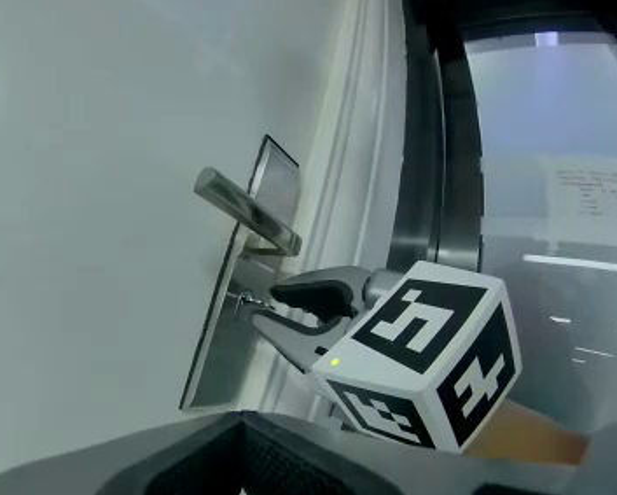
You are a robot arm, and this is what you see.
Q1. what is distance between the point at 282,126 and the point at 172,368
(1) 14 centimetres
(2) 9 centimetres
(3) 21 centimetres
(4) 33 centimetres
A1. 4

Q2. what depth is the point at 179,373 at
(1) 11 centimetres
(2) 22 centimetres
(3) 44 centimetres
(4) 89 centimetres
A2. 2

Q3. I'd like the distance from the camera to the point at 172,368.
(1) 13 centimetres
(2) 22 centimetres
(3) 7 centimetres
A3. 2

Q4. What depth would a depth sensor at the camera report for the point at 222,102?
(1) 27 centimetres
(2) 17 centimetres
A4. 1

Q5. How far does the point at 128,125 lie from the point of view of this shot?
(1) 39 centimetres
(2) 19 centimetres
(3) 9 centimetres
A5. 2

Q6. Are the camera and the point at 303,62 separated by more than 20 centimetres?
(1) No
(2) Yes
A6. 2

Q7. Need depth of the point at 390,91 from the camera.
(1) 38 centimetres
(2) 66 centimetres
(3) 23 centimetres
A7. 2

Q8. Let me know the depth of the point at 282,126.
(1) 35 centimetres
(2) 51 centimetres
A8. 1

